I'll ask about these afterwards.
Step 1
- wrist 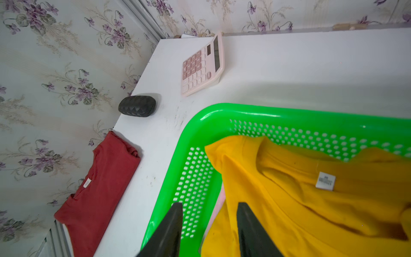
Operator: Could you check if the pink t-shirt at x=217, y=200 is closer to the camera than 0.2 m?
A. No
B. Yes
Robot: A
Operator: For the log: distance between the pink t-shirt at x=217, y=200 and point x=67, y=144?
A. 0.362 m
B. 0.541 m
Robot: B
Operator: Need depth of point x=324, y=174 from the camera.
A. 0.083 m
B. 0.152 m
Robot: B
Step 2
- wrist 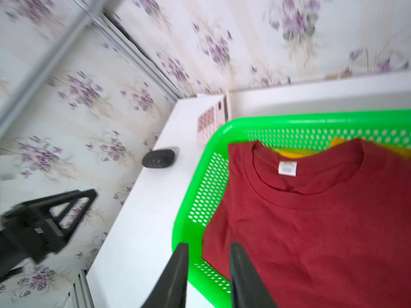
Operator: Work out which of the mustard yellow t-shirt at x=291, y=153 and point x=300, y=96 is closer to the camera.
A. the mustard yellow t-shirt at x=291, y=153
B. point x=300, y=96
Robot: A
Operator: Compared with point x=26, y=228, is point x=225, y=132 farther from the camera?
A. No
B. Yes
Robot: B
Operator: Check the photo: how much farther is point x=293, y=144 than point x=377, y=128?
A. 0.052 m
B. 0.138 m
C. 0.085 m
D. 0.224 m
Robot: C
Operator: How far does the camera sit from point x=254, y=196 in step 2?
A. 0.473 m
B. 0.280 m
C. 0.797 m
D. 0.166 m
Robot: B
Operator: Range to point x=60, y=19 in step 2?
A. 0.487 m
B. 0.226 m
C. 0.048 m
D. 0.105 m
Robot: A
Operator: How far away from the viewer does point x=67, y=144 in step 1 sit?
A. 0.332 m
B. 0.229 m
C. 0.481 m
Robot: C
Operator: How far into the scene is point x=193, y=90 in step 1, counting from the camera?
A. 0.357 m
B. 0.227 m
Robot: A
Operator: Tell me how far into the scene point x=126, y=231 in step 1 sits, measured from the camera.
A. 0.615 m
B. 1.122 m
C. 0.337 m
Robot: C
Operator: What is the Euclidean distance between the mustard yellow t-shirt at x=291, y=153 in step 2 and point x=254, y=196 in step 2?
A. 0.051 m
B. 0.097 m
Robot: B
